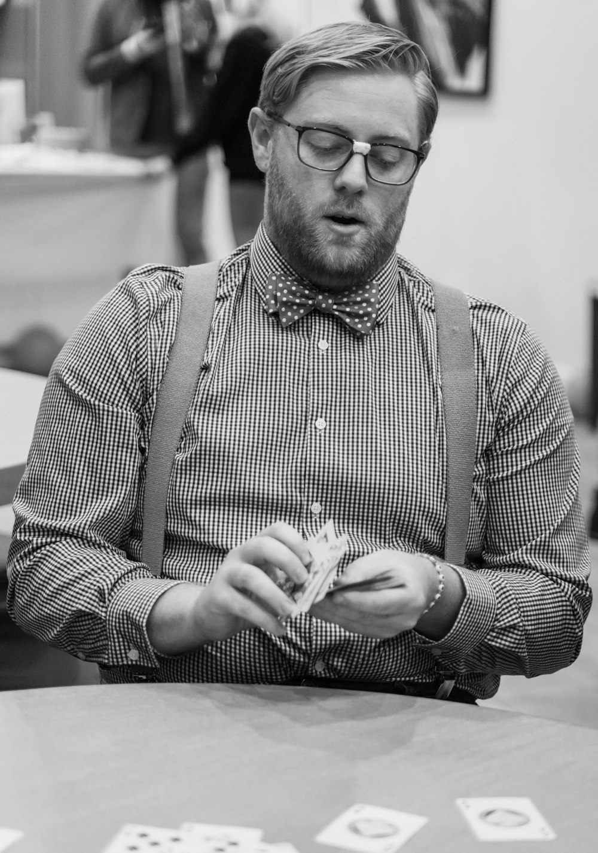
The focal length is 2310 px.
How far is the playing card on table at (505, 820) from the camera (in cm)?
188.8
